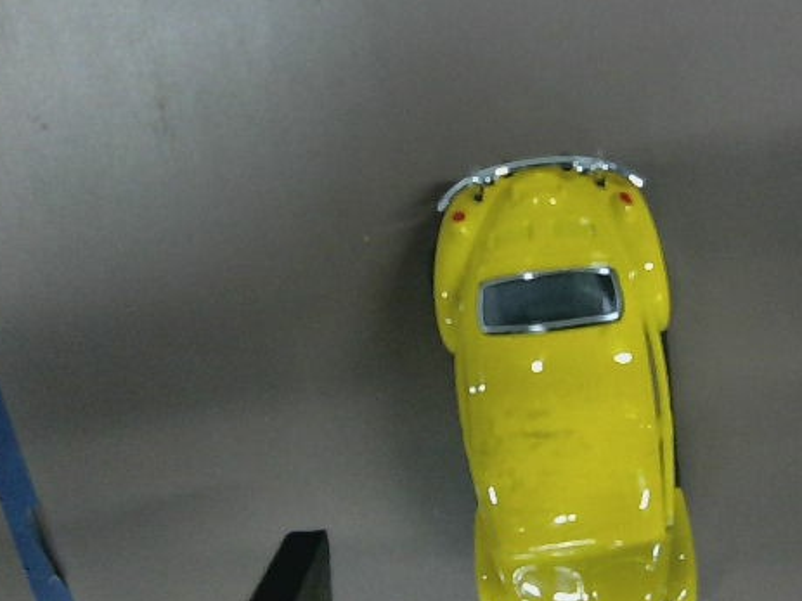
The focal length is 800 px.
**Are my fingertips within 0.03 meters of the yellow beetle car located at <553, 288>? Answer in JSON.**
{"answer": false}

